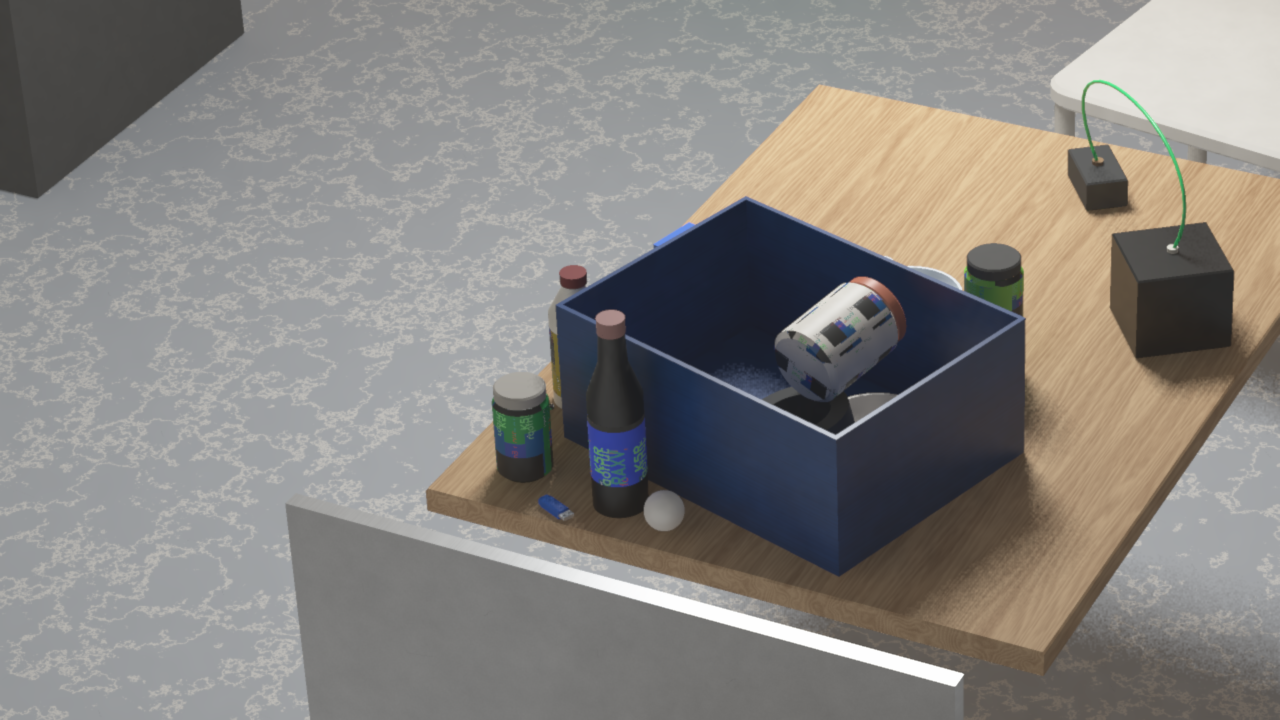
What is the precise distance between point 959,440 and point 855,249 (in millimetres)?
272

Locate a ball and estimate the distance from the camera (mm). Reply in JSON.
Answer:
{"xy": [664, 510], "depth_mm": 3957}

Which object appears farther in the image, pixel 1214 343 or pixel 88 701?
pixel 88 701

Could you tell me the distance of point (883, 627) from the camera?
386.0 centimetres

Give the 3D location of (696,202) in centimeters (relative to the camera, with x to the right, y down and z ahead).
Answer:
(8.7, -24.2, 583.0)

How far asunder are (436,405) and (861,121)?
3.114 ft

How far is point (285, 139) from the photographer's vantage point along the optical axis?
6057 millimetres

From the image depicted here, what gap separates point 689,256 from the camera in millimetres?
4183

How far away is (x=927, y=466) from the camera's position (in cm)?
395.0

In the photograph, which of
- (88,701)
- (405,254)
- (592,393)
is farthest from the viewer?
(405,254)

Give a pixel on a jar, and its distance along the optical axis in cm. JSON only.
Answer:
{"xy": [840, 339], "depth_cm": 397.2}

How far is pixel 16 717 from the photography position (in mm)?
4815

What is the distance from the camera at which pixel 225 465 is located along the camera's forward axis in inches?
207.76

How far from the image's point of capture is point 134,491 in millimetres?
5233

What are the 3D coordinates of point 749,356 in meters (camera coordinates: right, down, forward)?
(0.123, -0.004, 4.258)

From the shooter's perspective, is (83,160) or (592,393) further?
(83,160)

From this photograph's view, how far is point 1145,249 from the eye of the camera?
422.5cm

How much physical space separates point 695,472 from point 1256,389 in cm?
155.0

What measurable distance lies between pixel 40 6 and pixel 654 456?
83.06 inches
